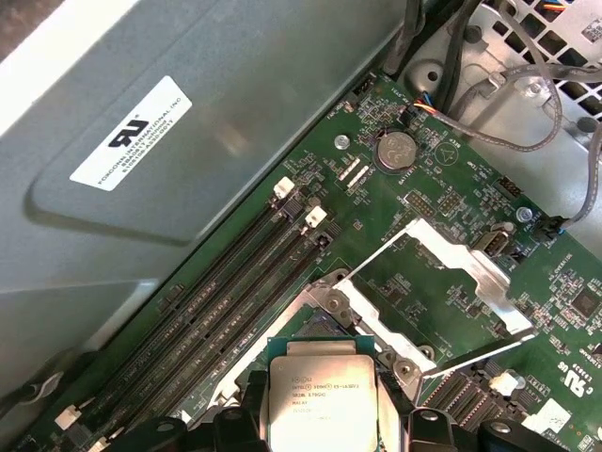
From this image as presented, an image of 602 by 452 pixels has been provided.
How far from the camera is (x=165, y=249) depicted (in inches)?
6.13

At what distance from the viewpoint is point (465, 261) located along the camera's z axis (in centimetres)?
13.5

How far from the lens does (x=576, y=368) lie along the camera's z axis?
0.18 m

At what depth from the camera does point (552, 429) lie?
0.590 feet

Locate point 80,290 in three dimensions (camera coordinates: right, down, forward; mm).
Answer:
(-76, 21, 128)

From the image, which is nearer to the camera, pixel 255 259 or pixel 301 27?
pixel 301 27

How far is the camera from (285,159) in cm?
19.4

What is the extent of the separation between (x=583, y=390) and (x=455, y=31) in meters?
0.20

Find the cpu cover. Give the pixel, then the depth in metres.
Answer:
(467,263), 0.135 metres

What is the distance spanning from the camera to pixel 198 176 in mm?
129

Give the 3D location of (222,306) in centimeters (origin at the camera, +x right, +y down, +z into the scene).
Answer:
(-3.9, 3.8, 18.4)

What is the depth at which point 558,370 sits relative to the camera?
18.2cm

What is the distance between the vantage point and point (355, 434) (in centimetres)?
14.2

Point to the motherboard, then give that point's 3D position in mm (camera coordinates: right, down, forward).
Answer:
(443, 187), at (73, -22, 192)

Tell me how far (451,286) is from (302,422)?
99 mm

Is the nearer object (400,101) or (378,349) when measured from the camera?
(378,349)

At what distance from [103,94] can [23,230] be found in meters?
0.03

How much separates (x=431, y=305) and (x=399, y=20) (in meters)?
0.14

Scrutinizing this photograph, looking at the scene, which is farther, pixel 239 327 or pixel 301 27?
pixel 239 327
